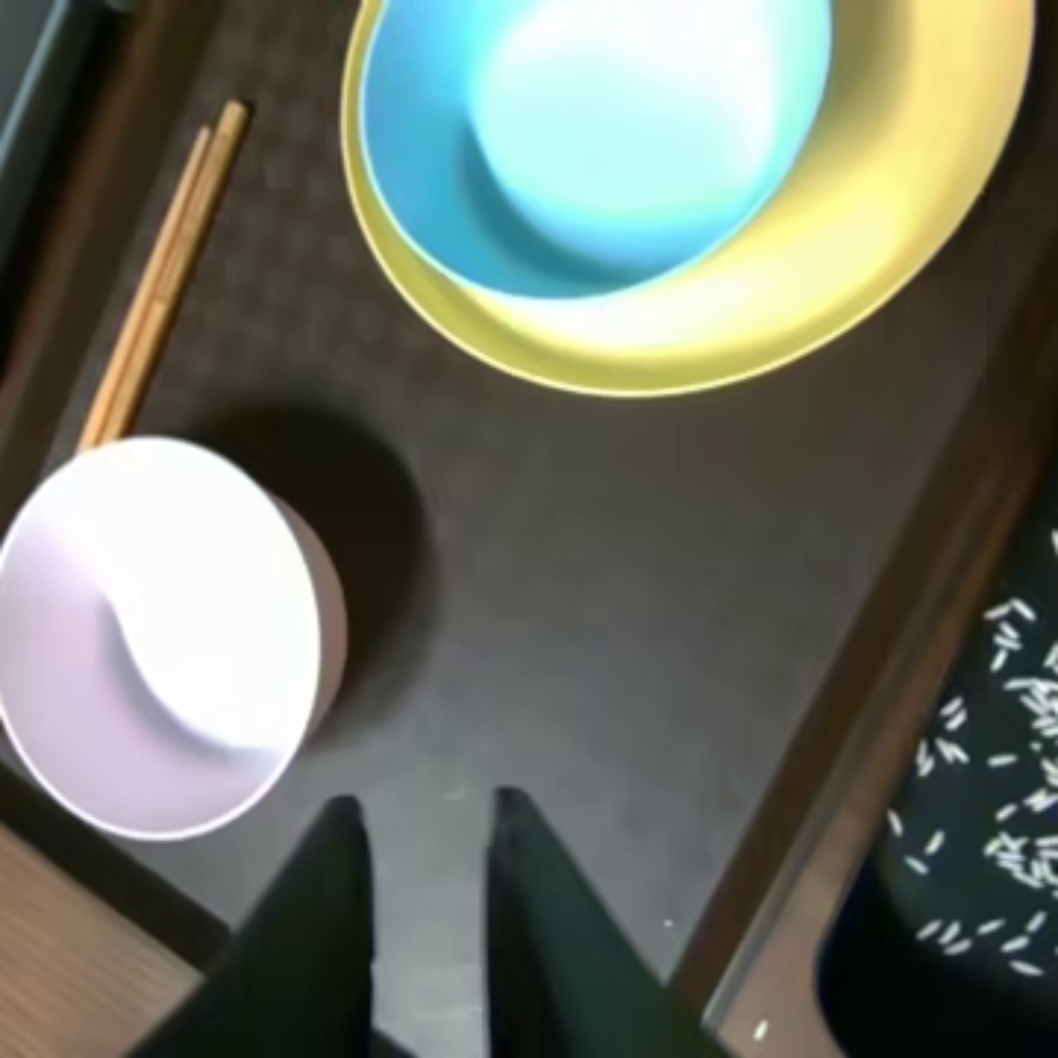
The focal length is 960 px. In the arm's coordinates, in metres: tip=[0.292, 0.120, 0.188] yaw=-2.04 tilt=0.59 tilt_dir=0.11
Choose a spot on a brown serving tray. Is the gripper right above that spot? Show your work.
Brown serving tray: at (609, 556)
Going straight down, the gripper lands at: (644, 682)
Gap right in the image ≈ -0.010 m
Gap up in the image ≈ 0.037 m
Image right, in the arm's axes = (cos(yaw), sin(yaw)) = (cos(-2.04), sin(-2.04)) = (-0.452, -0.892)
Image up, in the arm's axes = (-sin(yaw), cos(yaw)) = (0.892, -0.452)
Move = gap right × image right + gap up × image up = -0.010 × (-0.452, -0.892) + 0.037 × (0.892, -0.452) = (0.038, -0.008) m
New position = tip + move = (0.292, 0.120) + (0.038, -0.008) = (0.330, 0.112) m
Length of the move = √(0.038² + (-0.008)²) = 0.039 m
Lined up (within 0.02 m)? 0.039 ≥ 0.02, so no
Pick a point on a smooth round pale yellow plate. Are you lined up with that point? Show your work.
Smooth round pale yellow plate: at (930, 69)
Going straight down, the gripper lands at: (644, 682)
Gap right in the image ≈ 0.078 m
Gap up in the image ≈ 0.163 m
Image right, in the arm's axes = (cos(yaw), sin(yaw)) = (cos(-2.04), sin(-2.04)) = (-0.452, -0.892)
Image up, in the arm's axes = (-sin(yaw), cos(yaw)) = (0.892, -0.452)
Move = gap right × image right + gap up × image up = 0.078 × (-0.452, -0.892) + 0.163 × (0.892, -0.452) = (0.110, -0.143) m
New position = tip + move = (0.292, 0.120) + (0.110, -0.143) = (0.402, -0.023) m
Length of the move = √(0.110² + (-0.143)²) = 0.180 m
Lined up (within 0.02 m)? 0.180 ≥ 0.02, so no
